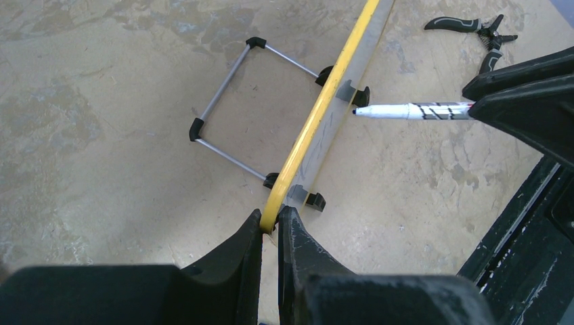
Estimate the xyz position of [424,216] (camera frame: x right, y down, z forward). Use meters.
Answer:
(0.174, 0.067, 0.379)

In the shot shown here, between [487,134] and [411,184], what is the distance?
158 mm

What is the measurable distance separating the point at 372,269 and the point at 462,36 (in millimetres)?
386

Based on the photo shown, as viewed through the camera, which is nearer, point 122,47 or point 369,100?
point 122,47

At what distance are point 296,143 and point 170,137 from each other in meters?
0.243

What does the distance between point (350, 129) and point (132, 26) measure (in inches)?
11.32

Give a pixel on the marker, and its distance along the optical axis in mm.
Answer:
(413, 110), 157 mm

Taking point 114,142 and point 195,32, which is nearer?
point 114,142

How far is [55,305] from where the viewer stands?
1.23 inches

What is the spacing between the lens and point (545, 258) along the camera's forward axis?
1.329 feet

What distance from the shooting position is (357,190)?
36.2cm

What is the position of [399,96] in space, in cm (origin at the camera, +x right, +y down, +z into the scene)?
(15.0, -9.6, 40.5)

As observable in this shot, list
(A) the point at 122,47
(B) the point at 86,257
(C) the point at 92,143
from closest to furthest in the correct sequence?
(B) the point at 86,257, (C) the point at 92,143, (A) the point at 122,47

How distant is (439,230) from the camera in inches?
14.96

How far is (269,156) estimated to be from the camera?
342 millimetres

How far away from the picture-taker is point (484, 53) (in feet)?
1.508

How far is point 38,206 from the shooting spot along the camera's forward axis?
0.278 meters

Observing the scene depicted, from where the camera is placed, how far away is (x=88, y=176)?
0.293 meters
